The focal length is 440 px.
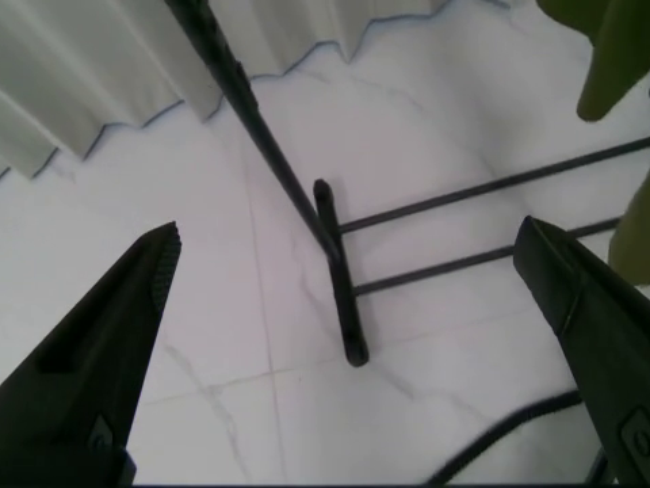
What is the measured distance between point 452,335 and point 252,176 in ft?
1.910

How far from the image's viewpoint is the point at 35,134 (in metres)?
1.192

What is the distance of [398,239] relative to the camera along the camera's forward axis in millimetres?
892

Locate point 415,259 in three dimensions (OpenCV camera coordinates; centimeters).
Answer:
(17.6, 3.1, 86.5)

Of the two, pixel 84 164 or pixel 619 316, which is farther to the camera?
pixel 84 164

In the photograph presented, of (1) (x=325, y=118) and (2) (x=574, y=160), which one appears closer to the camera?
(2) (x=574, y=160)

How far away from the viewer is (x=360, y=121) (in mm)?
1046

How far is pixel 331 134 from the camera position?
1.050 m

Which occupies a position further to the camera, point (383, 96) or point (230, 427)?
point (383, 96)

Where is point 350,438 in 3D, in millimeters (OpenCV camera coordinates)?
(43, 336, 752)

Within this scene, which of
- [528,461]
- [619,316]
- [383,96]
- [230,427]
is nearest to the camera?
[619,316]

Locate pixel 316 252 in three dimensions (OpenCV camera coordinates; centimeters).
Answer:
(-1.9, 1.9, 92.5)

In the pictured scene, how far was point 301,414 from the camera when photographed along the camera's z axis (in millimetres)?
790

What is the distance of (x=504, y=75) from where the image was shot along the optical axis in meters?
1.000

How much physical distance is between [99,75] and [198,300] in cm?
63.9

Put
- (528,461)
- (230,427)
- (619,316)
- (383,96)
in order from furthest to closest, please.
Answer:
(383,96) > (230,427) > (528,461) > (619,316)

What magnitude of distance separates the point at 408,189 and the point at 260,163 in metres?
0.364

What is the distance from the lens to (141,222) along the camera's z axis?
1.071m

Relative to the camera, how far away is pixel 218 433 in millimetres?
810

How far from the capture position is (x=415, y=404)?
0.753 meters

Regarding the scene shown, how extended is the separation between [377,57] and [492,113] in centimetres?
34.0

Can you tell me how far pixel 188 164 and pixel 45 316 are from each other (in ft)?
1.664

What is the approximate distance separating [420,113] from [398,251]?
35.0 cm
